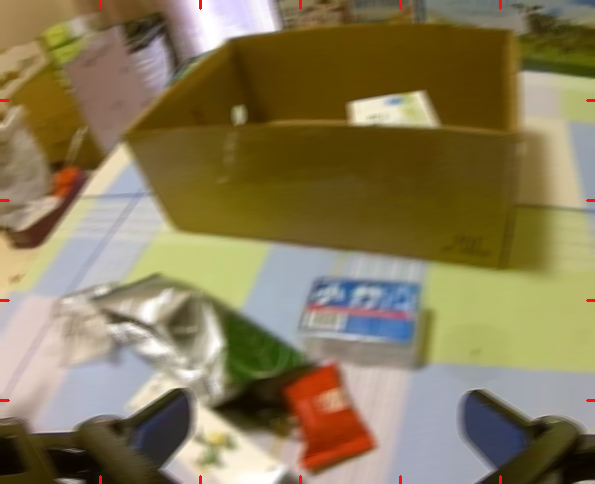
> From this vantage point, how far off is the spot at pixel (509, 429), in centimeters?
8.8
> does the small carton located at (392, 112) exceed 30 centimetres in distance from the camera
Yes.
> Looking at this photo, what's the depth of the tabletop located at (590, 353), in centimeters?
25.7
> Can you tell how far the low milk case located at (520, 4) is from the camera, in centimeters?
49.4
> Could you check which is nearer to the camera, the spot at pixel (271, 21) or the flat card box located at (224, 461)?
flat card box located at (224, 461)
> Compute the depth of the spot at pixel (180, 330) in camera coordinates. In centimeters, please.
31.4
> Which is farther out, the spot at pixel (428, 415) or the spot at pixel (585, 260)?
spot at pixel (585, 260)
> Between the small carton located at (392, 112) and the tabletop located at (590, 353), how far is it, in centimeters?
26.3
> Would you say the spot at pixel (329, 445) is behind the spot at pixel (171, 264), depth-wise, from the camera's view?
No.
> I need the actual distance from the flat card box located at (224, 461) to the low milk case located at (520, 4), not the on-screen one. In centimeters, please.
64.7
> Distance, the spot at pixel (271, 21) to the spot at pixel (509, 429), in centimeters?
173.1
